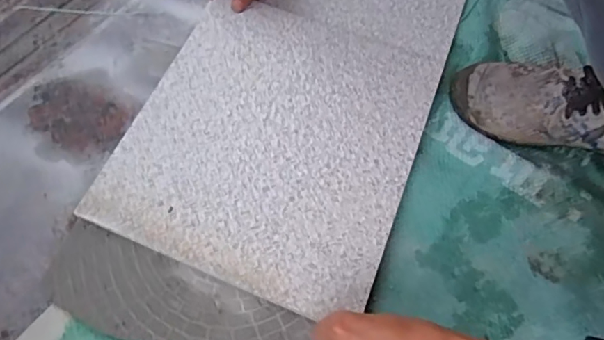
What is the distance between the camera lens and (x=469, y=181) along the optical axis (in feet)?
1.79

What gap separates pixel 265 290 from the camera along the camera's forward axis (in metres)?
0.47

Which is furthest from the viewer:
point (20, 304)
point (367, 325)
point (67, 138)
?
point (67, 138)

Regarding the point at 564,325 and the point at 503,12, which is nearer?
the point at 564,325

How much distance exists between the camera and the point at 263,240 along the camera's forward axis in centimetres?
49.4

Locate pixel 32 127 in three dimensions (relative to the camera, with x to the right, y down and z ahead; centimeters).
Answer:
(-31.4, -5.0, 56.0)

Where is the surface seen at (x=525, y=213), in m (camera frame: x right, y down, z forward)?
(0.245, 0.047, 0.536)

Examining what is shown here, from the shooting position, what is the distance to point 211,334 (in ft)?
1.55

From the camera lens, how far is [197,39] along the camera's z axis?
595 mm

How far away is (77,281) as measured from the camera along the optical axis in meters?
0.49

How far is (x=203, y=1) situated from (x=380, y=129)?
1.023 ft

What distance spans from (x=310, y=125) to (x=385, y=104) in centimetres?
9.3

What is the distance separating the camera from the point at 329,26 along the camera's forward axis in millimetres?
616

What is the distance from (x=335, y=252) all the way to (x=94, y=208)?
0.25 meters

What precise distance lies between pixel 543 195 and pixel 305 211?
0.26 m

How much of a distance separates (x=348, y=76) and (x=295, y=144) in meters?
0.11

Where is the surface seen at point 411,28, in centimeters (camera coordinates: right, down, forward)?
(14.3, -18.5, 62.1)

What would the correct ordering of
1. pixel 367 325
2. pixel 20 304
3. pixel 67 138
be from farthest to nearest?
pixel 67 138 → pixel 20 304 → pixel 367 325

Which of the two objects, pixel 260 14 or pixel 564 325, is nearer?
pixel 564 325

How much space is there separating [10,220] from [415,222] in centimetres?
43.3

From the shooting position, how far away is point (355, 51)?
598 millimetres

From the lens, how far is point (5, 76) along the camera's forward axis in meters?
0.59
